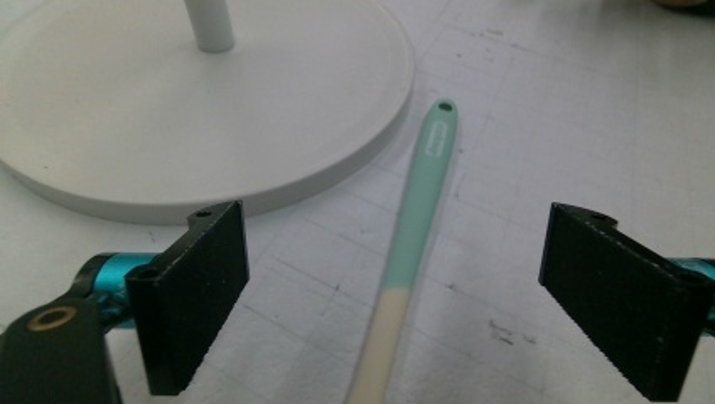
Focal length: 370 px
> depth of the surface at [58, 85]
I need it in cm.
about 16.1 cm
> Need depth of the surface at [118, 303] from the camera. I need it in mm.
about 68 mm
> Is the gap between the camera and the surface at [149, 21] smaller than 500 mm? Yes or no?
yes
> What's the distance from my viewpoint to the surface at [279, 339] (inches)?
about 4.5 in
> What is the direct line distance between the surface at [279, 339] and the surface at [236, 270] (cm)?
about 3.6 cm
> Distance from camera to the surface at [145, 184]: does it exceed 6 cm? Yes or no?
yes
